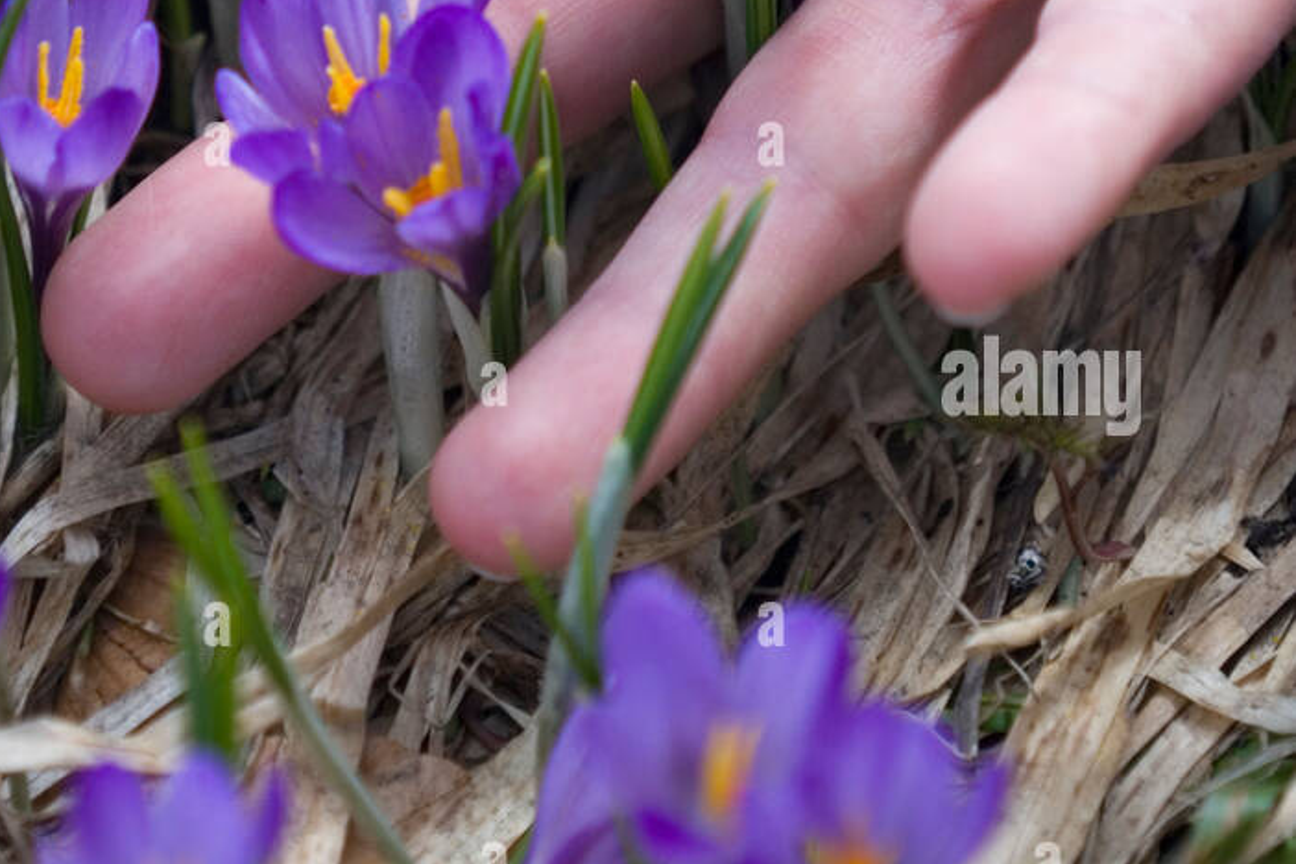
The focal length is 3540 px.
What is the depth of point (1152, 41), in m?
0.312
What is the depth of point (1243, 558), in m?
0.344
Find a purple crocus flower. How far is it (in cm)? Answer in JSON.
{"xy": [76, 89], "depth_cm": 32.8}
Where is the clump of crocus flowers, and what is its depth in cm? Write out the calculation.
Position in the image: (754, 780)
Edge pixels: (564, 733), (984, 835)
Span in pixels = √((984 - 564)² + (835 - 733)²) = 432 px
True span ≈ 3.2 cm
Distance = focal length · true span / span in pixels = 3540 · 3.2 / 432 = 26.2 cm
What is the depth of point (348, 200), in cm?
30.4
